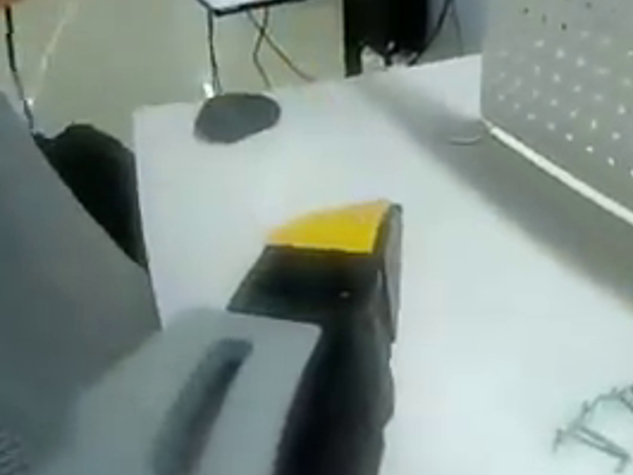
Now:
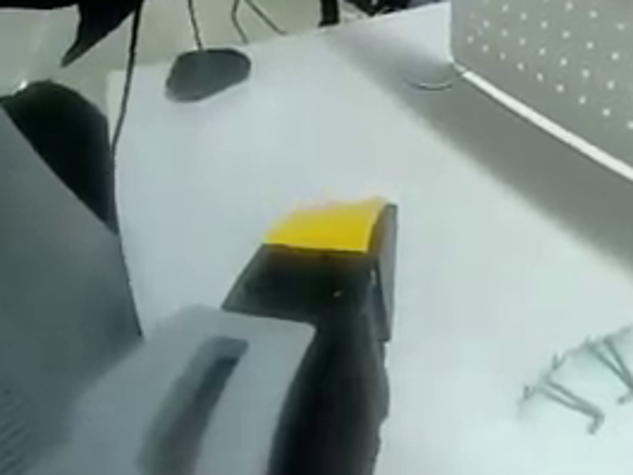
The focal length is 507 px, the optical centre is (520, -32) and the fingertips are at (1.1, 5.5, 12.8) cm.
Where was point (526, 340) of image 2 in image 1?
[554, 384]
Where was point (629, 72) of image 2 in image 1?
out of view
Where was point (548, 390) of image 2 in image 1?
[578, 433]
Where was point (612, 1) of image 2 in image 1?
out of view
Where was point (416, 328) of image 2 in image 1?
[442, 362]
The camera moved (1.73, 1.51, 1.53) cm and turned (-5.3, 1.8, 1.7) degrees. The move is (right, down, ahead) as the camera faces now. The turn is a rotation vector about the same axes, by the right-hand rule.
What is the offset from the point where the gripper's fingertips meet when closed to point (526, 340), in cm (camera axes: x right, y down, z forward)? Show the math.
Match in image 1: (554, 384)
Lens distortion: too large to triangulate
Depth ≈ 23.3 cm
Right of the camera ≈ 0.3 cm
Down from the camera ≈ 21.3 cm
Offset = (right, down, depth) - fingertips = (0.3, 21.3, 23.3) - (1.1, 5.5, 12.8) = (-0.8, 15.8, 10.5) cm
Between the fingers? no
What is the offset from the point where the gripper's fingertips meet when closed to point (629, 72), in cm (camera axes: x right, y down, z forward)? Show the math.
Match in image 1: out of view, so can't triangulate
Depth ≈ 37.6 cm
Right of the camera ≈ 8.3 cm
Down from the camera ≈ 8.0 cm
Offset = (right, down, depth) - fingertips = (8.3, 8.0, 37.6) - (1.1, 5.5, 12.8) = (7.2, 2.5, 24.8) cm
Between the fingers? no
